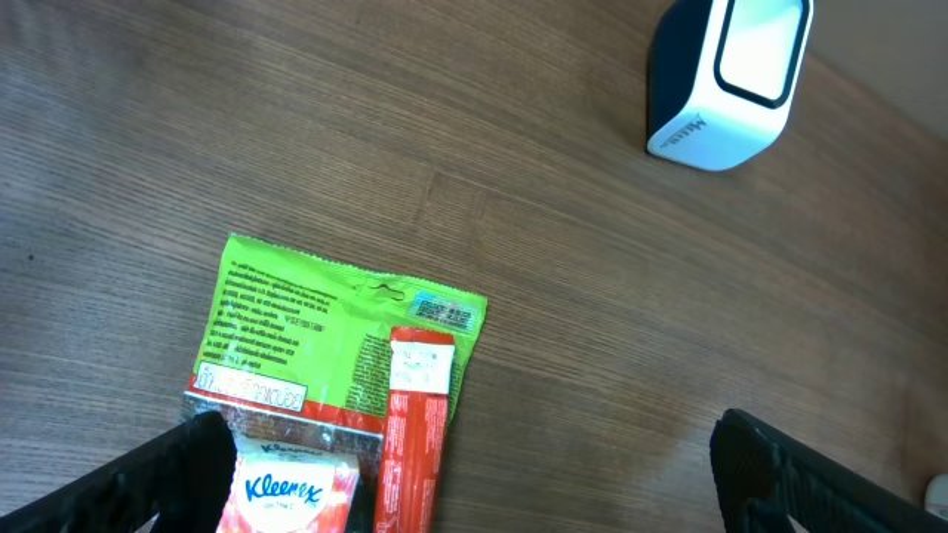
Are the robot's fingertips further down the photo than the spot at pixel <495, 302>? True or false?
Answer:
true
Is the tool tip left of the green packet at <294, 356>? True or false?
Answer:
false
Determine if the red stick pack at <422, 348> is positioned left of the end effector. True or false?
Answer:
true
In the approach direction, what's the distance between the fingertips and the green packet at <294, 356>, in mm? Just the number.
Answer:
115
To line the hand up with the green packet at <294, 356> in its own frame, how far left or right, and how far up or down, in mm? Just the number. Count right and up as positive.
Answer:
(-85, -66)
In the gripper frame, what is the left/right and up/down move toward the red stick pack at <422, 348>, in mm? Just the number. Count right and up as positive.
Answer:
(-26, -73)
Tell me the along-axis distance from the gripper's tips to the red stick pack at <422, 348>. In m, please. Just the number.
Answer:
0.132
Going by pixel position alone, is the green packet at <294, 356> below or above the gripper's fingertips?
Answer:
above
